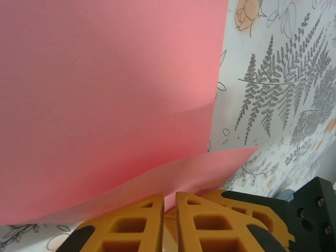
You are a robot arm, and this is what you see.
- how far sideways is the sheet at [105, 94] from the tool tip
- 0.022m left.
